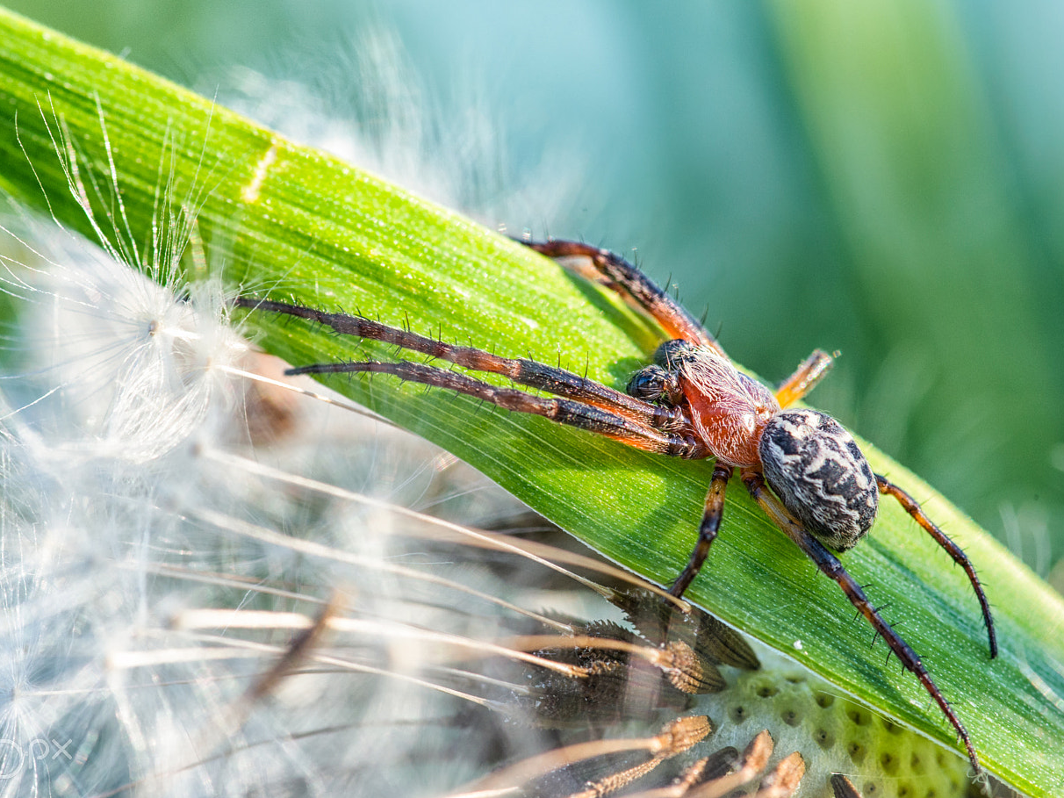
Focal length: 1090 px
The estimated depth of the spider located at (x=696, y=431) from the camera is 0.027 metres.
